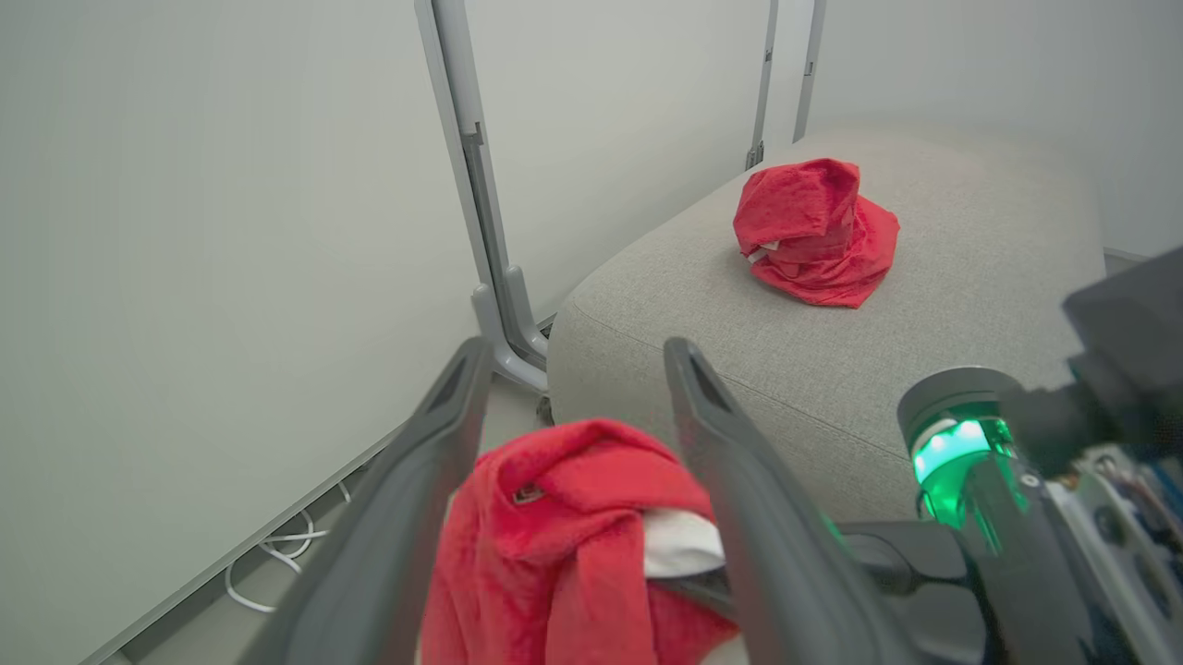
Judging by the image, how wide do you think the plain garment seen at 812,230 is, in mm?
About 174 mm
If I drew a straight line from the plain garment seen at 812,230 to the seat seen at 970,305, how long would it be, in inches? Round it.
About 7 in
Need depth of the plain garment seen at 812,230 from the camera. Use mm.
About 423 mm
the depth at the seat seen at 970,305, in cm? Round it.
About 44 cm
